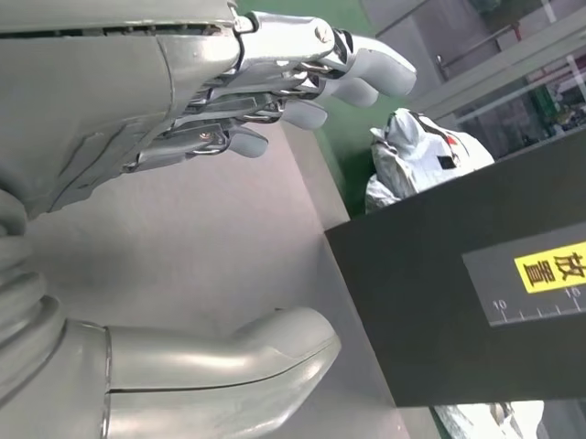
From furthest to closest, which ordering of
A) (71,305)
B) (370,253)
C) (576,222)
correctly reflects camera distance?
(370,253), (576,222), (71,305)

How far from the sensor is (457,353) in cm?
27.7

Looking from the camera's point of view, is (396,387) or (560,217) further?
(396,387)

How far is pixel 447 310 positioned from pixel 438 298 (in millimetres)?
10

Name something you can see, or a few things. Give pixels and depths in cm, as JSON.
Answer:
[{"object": "black post", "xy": [529, 303], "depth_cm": 24.2}]

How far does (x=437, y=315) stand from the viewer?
0.919 ft

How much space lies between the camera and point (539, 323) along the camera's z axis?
0.789 ft

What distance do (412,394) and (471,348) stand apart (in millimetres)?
67

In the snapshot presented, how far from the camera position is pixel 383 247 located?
0.296 meters

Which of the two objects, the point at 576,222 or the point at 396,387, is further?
the point at 396,387

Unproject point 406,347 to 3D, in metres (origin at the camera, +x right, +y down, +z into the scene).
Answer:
(0.087, 0.098, 0.300)

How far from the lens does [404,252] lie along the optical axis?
286mm

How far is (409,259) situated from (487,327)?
0.068m

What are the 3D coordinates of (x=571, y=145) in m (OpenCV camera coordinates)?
(0.154, -0.041, 0.214)

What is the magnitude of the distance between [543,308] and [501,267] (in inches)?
1.33

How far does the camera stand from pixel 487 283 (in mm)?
255

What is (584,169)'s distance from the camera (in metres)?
0.212

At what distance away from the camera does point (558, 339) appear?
0.236 m
